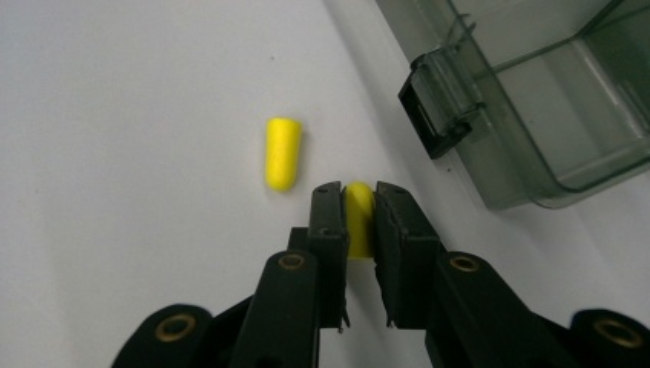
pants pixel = Not in frame
can see the yellow earplug = Yes
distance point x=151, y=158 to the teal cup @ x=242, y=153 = Teal cup not visible
point x=91, y=230 → point x=203, y=180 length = 4.5 centimetres
